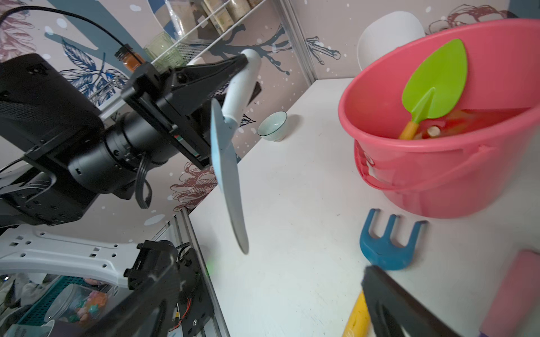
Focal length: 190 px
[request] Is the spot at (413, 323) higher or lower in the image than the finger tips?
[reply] lower
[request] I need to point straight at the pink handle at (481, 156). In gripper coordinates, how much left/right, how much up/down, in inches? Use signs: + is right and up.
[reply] (6.7, 1.0)
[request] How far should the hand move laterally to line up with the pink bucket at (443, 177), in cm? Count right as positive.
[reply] 16.0
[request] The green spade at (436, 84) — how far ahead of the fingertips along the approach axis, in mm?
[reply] 253
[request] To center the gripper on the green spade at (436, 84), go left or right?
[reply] right
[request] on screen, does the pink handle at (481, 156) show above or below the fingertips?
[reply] above
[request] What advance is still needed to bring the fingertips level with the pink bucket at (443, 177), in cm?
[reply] 9.4
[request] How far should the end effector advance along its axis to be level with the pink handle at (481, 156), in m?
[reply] 0.080
